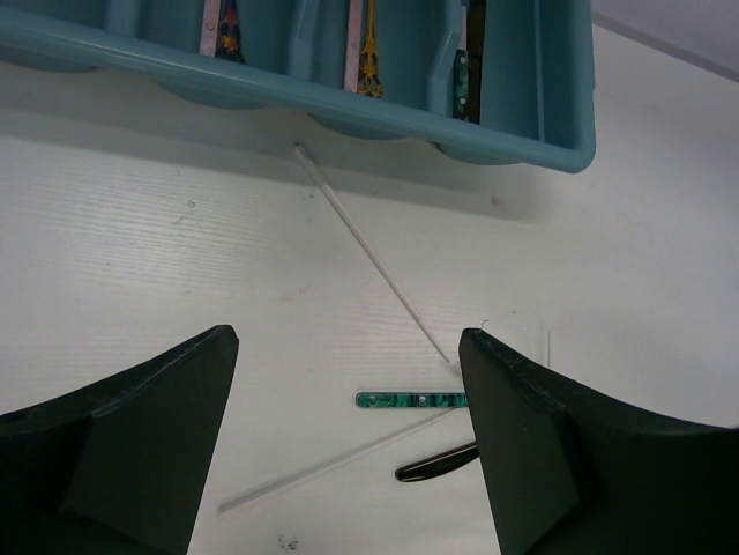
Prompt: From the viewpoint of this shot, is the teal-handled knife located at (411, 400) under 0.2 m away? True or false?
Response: false

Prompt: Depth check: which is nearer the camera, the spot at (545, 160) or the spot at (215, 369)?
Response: the spot at (215, 369)

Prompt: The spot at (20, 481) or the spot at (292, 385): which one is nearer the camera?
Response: the spot at (20, 481)

